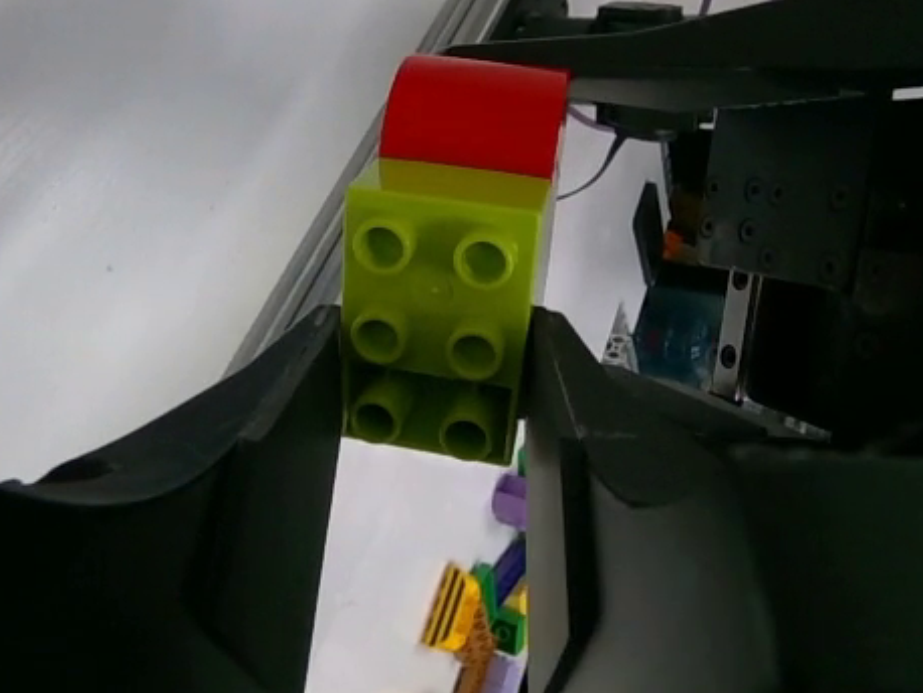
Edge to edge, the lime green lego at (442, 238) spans 0.032 m.
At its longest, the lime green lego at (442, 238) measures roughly 0.050 m.
